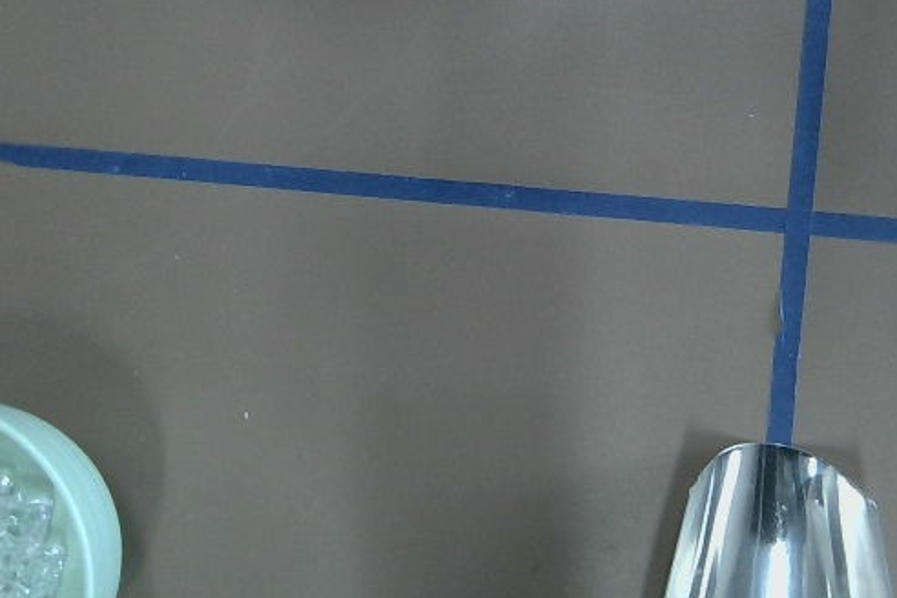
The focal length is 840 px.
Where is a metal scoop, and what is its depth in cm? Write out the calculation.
Pixel: (779, 567)
Endpoints: (677, 551), (883, 551)
Span in pixels = 883 - 677 = 206 px
True span: about 7.9 cm
Depth = focal length * true span / span in pixels = 840 * 7.9 / 206 = 32.2 cm
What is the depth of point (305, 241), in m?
0.36
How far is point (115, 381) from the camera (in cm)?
36.2
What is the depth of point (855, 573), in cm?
32.1
